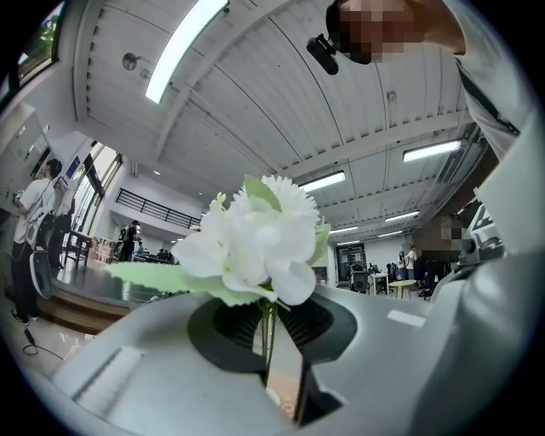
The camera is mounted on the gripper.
Query: Tell me the distance from the viewpoint to the point at (183, 112).
1. 1.5 feet
2. 7.0 feet
3. 4.2 feet
4. 2.5 feet
Result: 3
Query: i need the depth for the point at (369, 200)
1. 9.8 feet
2. 20.2 feet
Result: 1
Query: Compare the depth of the point at (341, 206) and the point at (190, 134); which is closer to the camera?
1. the point at (190, 134)
2. the point at (341, 206)
Result: 1
Query: I'm wondering how far the point at (183, 112) is from the point at (190, 134).
1. 1.7 feet
2. 2.5 feet
3. 1.2 feet
4. 0.8 feet
Result: 3
Query: Are the camera and the point at (291, 162) separated by more than 10 feet?
1. Yes
2. No
Result: 2
Query: How far does the camera sit from the point at (345, 157)?
1. 5.6 feet
2. 2.8 feet
Result: 1
Query: In this picture, how far from the camera is the point at (272, 165)?
1. 7.4 feet
2. 15.9 feet
Result: 1
